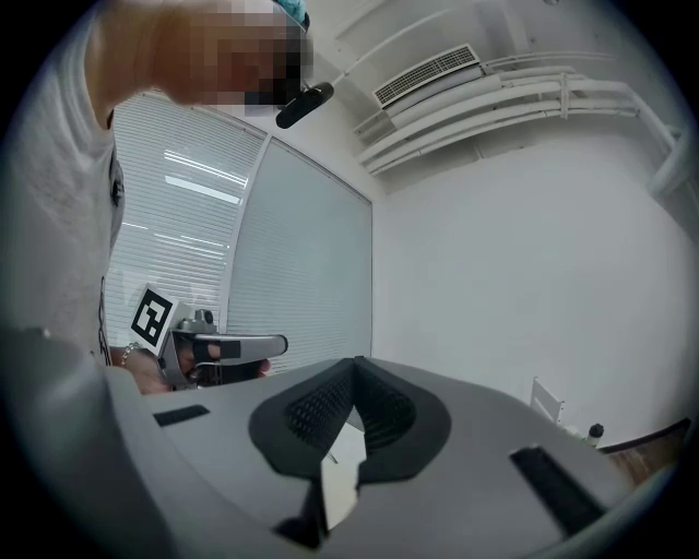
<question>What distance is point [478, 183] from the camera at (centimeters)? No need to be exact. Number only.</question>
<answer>109</answer>
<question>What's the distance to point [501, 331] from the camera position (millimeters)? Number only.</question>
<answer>866</answer>
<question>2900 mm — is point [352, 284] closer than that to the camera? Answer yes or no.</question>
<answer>Yes</answer>
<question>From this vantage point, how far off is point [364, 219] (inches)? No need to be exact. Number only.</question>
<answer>57</answer>
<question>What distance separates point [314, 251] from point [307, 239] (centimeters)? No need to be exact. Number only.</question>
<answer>9</answer>
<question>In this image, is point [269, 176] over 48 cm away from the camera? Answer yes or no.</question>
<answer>Yes</answer>
